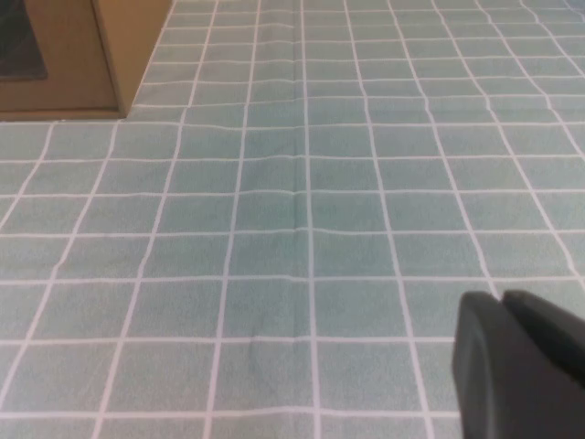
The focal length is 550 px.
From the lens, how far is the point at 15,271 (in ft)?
1.033

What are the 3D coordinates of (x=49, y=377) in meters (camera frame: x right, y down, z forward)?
(-0.111, 0.072, 0.263)

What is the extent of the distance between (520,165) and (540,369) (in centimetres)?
33.5

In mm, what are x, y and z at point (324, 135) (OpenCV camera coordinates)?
(29, -68, 414)

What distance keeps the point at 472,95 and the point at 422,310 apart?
0.788 feet

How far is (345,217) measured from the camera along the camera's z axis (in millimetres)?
345

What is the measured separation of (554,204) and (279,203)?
0.568 feet

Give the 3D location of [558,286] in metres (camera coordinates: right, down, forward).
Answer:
(0.147, 0.033, 0.299)

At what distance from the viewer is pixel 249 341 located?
275 mm

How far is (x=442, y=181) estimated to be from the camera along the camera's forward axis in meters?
0.370

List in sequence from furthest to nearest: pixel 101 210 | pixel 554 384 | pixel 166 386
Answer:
pixel 101 210 > pixel 166 386 > pixel 554 384

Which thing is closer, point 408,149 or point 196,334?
point 196,334

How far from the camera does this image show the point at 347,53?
0.519 meters

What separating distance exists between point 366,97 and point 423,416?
0.286m

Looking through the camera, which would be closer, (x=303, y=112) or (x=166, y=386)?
(x=166, y=386)

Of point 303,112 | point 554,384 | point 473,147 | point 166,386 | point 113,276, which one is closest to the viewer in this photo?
point 554,384

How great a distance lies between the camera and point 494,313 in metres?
0.099

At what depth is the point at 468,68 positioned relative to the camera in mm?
491

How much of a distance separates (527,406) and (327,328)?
8.56 inches

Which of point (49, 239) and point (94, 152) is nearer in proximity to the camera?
point (49, 239)

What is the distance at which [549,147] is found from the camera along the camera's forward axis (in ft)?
1.305

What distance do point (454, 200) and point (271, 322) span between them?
0.151 meters

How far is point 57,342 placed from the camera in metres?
0.277
